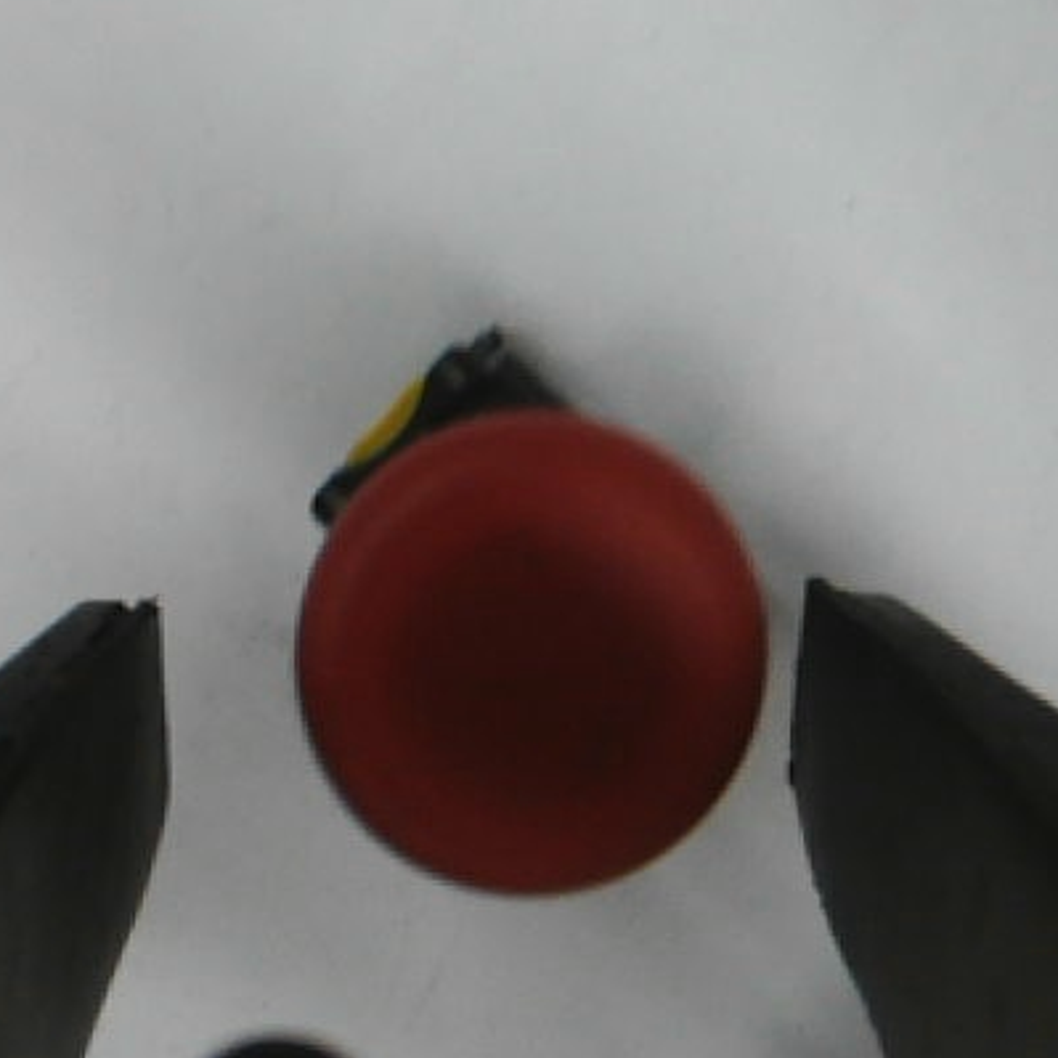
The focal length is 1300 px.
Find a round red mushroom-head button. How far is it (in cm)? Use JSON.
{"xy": [531, 645], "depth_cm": 10.3}
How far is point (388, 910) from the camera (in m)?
0.186
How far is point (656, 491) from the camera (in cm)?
10.3
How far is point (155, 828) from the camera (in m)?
0.118
